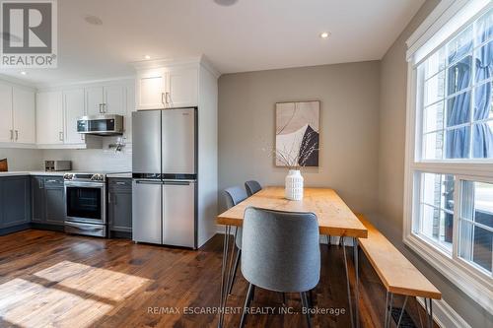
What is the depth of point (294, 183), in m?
2.021
